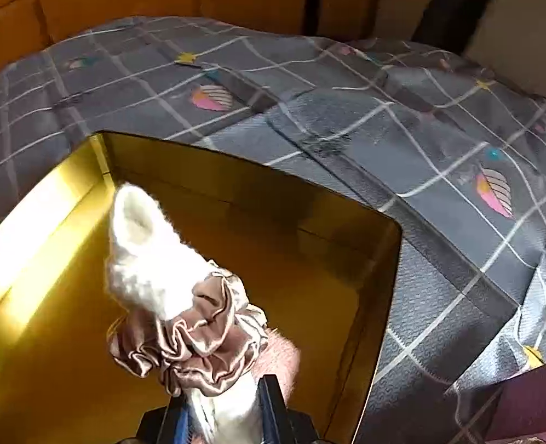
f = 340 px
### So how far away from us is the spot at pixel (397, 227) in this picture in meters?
0.224 m

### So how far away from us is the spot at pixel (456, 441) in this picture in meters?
0.178 m

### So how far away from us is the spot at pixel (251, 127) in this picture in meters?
0.364 m

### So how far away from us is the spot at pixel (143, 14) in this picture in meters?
0.687 m

